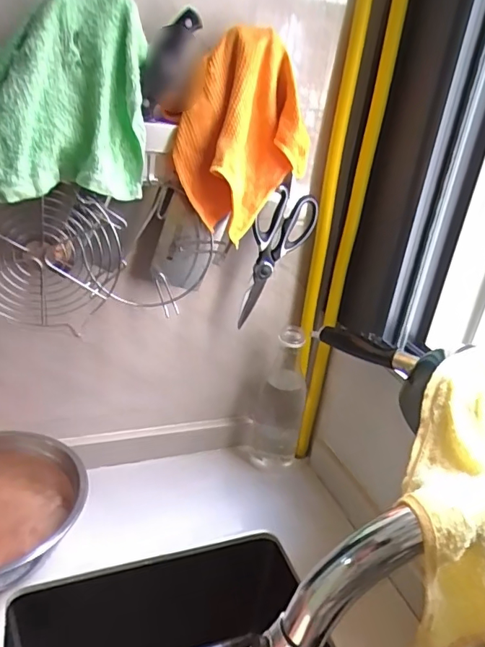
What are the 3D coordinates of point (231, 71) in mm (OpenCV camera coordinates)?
(-12, -278, 552)

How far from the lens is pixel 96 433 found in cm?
76.4

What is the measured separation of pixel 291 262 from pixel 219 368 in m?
0.211

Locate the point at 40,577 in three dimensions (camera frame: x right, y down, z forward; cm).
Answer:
(-24.2, 30.3, 59.6)

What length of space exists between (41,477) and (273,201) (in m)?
0.486

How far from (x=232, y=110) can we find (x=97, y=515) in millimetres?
544

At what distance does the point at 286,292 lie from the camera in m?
0.802

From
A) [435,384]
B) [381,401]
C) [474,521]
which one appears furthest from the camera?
[381,401]

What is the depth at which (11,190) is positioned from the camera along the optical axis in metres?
0.494

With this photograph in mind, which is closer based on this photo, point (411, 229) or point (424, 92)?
point (424, 92)

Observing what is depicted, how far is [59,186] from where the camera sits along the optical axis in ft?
1.738

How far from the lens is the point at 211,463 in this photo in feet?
2.710

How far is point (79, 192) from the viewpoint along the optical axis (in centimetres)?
53.2

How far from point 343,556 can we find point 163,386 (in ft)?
1.786

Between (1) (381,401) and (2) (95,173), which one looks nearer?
(2) (95,173)

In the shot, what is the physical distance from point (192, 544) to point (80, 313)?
1.133ft

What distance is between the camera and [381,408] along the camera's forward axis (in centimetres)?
85.1

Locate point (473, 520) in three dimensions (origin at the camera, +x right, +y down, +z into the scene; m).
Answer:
(0.126, 0.108, 0.272)

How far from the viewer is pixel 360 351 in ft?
2.178

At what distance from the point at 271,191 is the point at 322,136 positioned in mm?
117

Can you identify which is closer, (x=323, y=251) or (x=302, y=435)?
(x=323, y=251)

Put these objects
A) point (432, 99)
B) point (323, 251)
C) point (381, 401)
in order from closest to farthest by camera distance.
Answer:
1. point (432, 99)
2. point (323, 251)
3. point (381, 401)

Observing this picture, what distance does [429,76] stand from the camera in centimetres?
57.7
